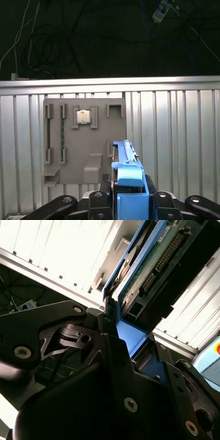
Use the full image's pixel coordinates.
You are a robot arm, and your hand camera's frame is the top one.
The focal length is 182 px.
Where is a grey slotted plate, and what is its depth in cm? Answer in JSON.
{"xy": [84, 142], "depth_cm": 45.9}
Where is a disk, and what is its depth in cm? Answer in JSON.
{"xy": [128, 160], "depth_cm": 15.8}
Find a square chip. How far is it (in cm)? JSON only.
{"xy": [83, 116], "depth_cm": 44.8}
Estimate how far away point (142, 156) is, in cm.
47.6
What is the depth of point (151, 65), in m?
1.324
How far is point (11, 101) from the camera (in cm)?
46.0
